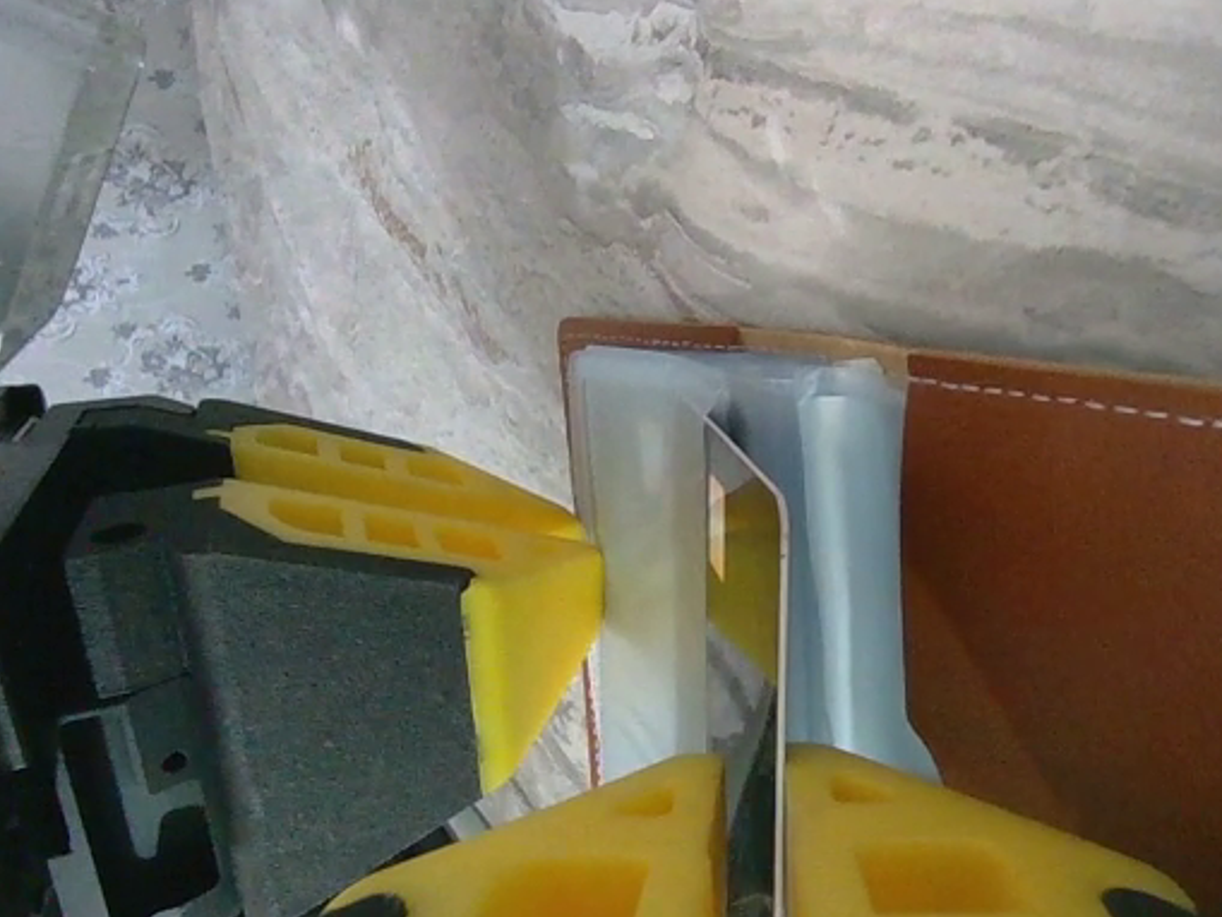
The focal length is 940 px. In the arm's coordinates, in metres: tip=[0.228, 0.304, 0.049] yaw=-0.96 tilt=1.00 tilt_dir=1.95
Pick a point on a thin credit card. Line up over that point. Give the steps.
Thin credit card: at (745, 584)
Going straight down, the gripper lands at: (953, 706)
Error right in the image ≈ -0.020 m
Error up in the image ≈ 0.013 m
Image right, in the arm's axes = (cos(yaw), sin(yaw)) = (cos(-0.96), sin(-0.96)) = (0.574, -0.819)
Image up, in the arm's axes = (-sin(yaw), cos(yaw)) = (0.819, 0.574)
Move = error right · image right + error up · image up = -0.020 · (0.574, -0.819) + 0.013 · (0.819, 0.574) = (-0.001, 0.024) m
New position = tip + move = (0.228, 0.304) + (-0.001, 0.024) = (0.227, 0.328) m
Distance to move = √((-0.001)² + 0.024²) = 0.024 m
Lined up before the move (within 0.02 m)? 0.024 ≥ 0.02, so no
